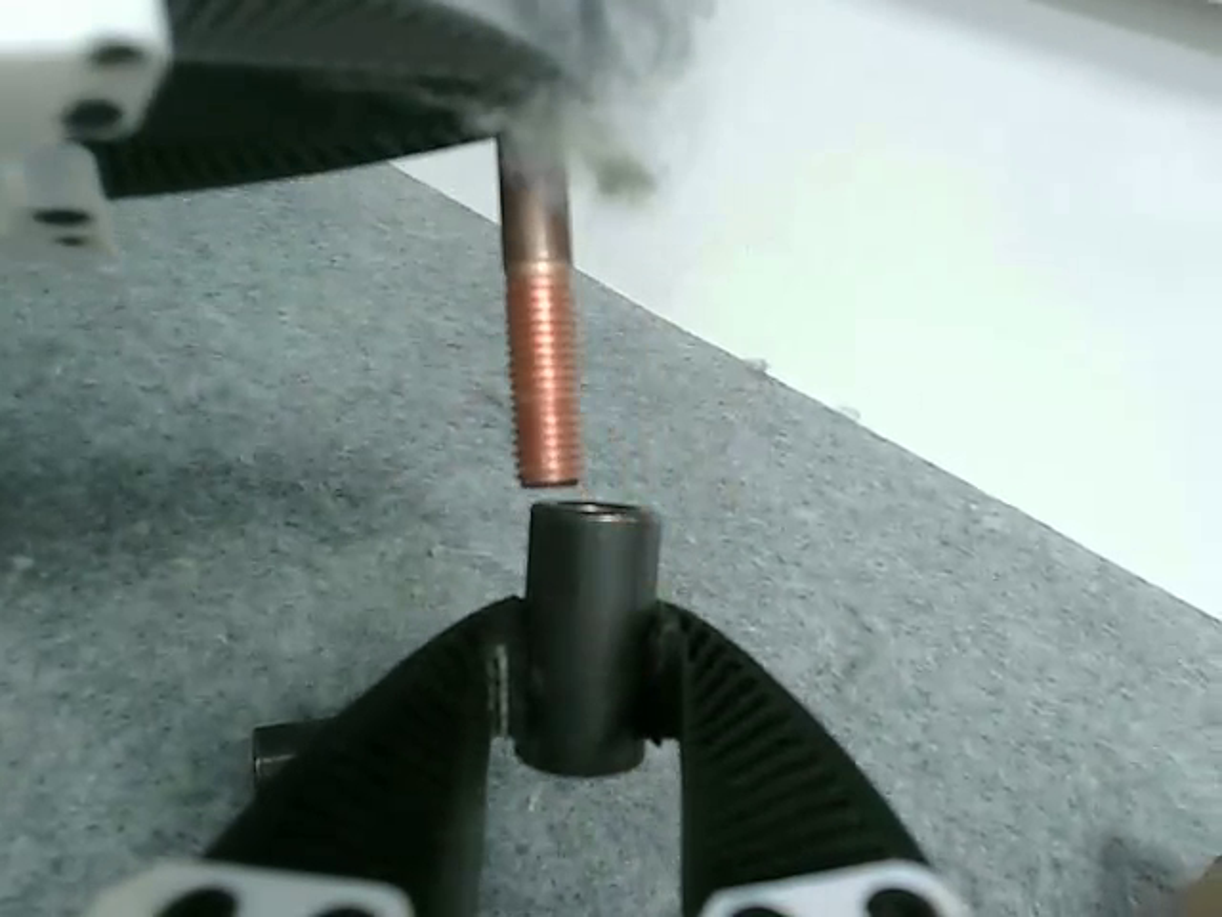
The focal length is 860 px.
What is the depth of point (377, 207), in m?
0.565
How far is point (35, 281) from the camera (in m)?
0.382
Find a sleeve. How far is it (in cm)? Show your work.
Pixel: (590, 556)
Opposite edges: (520, 633), (647, 644)
Span in the image = √((647 - 520)² + (644 - 633)²) = 127 px
Physical span ≈ 1.8 cm
Distance = focal length · physical span / span in the image = 860 · 1.8 / 127 = 12.2 cm
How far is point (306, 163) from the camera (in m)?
0.122
